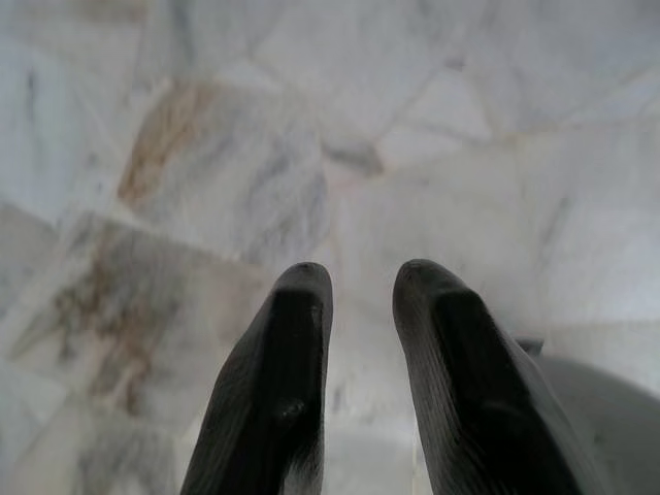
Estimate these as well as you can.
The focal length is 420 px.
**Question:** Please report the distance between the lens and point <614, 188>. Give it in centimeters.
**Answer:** 64.9 cm

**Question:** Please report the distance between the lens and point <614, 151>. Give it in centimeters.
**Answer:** 65.9 cm

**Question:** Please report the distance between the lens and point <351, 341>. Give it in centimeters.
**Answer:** 67.0 cm

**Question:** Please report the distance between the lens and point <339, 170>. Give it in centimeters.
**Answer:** 72.6 cm

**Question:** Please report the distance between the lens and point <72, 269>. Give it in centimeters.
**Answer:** 82.5 cm

